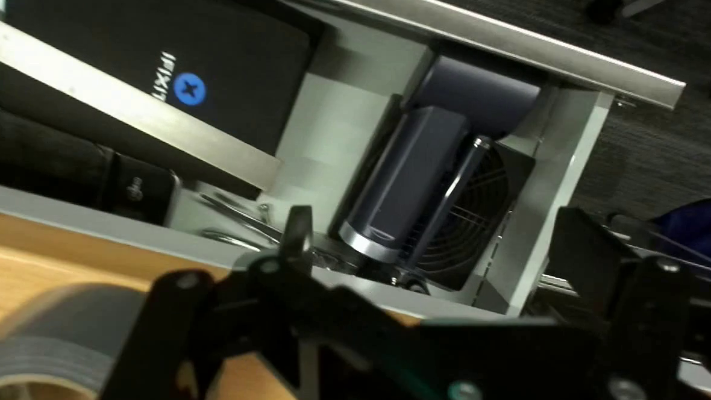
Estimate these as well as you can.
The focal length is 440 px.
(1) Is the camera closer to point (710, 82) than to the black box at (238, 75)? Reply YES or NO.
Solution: NO
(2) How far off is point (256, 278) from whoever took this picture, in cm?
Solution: 10.9 cm
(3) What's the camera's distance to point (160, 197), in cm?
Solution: 32.2 cm
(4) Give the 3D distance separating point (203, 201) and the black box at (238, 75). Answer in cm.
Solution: 10.6 cm
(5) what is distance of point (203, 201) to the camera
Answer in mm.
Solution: 352 mm
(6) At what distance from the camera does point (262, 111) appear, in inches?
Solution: 12.4 in
